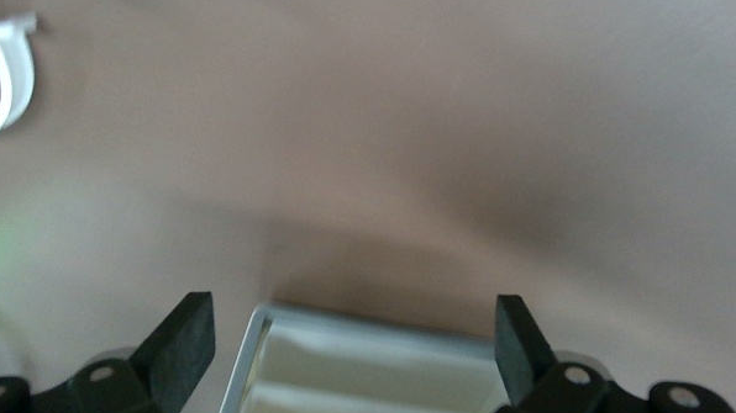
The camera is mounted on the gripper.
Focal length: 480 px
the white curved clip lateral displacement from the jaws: left: 0.262 meters
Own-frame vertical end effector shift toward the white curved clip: up
